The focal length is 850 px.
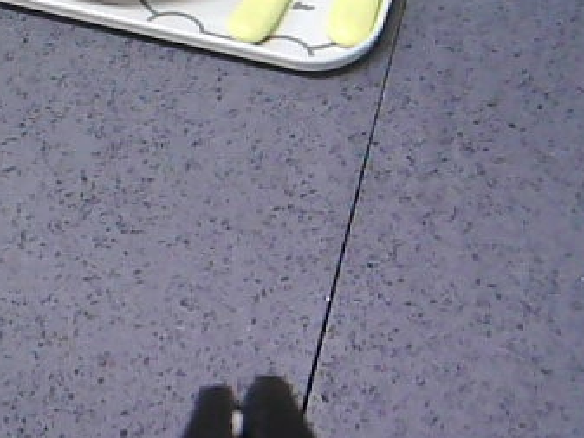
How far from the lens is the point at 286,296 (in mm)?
345

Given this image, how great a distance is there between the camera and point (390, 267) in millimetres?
353

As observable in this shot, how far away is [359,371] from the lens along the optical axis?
0.329 meters

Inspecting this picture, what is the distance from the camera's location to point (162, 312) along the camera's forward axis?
0.340 meters

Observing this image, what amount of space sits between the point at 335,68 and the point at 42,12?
15.3cm

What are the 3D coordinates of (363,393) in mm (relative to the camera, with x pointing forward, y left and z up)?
(324, -27, -66)

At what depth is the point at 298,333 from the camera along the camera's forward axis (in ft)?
1.105

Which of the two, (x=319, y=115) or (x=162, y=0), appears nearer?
(x=319, y=115)

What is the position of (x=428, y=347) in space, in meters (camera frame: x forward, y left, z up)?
(0.335, -0.053, -0.050)

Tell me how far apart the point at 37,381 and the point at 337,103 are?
183 mm

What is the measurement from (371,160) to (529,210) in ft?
0.229

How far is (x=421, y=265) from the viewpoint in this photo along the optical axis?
354 millimetres

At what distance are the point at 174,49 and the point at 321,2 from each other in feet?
0.253

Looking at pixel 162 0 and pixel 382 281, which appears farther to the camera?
pixel 162 0

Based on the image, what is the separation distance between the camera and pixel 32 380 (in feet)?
1.065

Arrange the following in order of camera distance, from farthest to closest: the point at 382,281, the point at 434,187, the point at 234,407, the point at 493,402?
1. the point at 434,187
2. the point at 382,281
3. the point at 493,402
4. the point at 234,407

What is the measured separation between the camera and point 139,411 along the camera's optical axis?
319mm

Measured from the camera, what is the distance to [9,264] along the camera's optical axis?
1.151 feet

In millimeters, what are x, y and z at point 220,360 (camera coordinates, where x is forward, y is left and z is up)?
(330, 28, -55)

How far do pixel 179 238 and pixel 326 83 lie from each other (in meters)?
0.107

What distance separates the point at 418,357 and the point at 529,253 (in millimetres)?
67

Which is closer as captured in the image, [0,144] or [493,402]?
[493,402]

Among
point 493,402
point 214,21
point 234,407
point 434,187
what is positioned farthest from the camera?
point 214,21
